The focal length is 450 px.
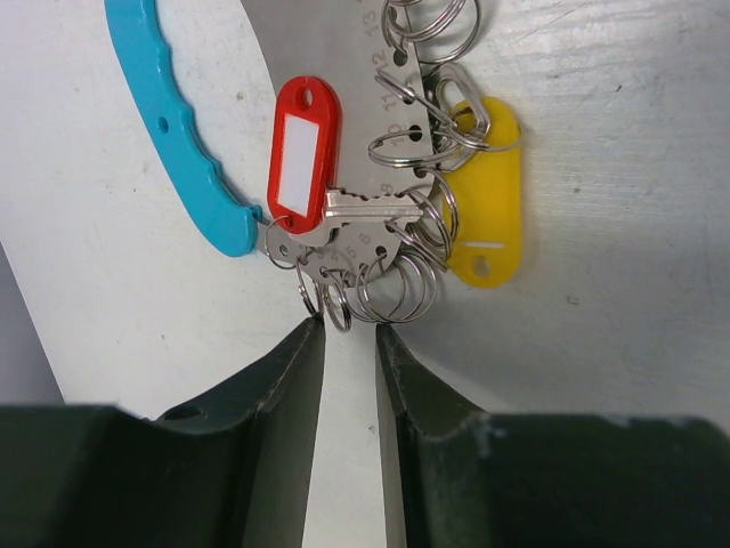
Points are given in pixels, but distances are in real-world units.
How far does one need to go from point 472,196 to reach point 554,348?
0.05 m

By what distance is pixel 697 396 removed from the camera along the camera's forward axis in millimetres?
109

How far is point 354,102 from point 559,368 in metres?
0.10

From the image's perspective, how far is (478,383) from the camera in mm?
143

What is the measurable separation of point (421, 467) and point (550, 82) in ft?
0.30

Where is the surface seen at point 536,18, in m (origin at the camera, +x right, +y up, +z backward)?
(0.039, 0.058, -0.099)

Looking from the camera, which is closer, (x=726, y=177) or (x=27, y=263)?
(x=726, y=177)

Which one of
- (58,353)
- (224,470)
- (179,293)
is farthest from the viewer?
(58,353)

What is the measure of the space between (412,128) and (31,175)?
266 millimetres

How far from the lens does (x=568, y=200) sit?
0.358 ft

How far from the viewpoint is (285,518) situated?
85 mm

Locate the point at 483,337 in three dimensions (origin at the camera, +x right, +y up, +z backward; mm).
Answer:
(37, -18, -136)

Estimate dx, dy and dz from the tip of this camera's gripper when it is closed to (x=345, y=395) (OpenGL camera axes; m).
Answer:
(-0.002, -0.030, -0.033)

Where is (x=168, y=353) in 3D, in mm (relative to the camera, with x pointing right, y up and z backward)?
(-111, -42, -256)

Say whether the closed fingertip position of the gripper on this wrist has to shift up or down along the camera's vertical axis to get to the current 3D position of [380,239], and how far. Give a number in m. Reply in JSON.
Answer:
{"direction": "up", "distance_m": 0.029}

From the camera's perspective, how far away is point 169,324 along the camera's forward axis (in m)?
0.24

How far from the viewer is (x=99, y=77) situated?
0.646 feet

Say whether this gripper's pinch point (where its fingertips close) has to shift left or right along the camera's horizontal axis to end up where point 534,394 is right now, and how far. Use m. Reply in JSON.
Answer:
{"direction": "right", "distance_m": 0.056}

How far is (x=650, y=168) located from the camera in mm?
97

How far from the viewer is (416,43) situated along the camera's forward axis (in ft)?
0.38

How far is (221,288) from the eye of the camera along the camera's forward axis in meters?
0.20

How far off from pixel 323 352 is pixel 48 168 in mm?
220

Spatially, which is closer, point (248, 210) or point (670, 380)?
point (670, 380)

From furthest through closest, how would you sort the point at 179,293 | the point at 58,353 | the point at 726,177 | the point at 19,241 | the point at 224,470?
the point at 58,353, the point at 19,241, the point at 179,293, the point at 726,177, the point at 224,470

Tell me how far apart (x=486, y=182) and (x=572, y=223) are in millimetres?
23

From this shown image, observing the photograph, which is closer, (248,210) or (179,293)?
(248,210)

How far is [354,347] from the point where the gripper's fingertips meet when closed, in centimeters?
2.2
